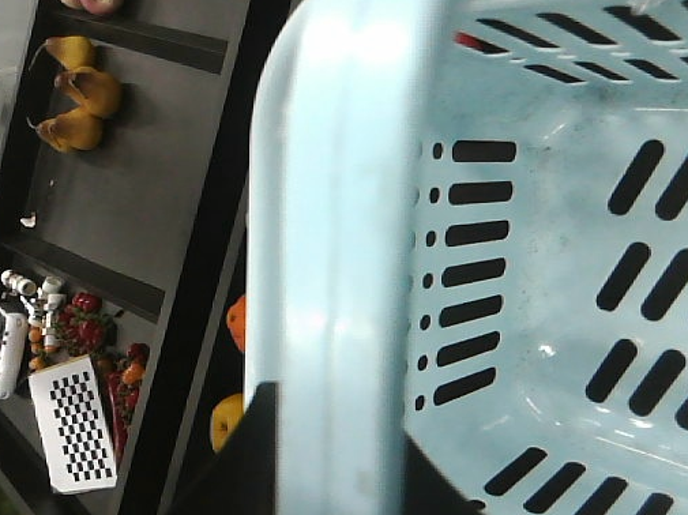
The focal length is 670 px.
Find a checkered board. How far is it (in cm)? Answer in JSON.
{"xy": [76, 427], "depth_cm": 110.5}
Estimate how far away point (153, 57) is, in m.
1.140
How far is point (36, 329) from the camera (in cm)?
125.5
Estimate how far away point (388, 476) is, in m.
0.074
